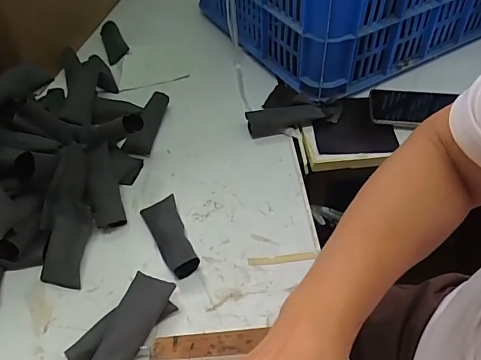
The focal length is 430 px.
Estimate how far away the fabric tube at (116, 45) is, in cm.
75.0
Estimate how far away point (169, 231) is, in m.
0.465
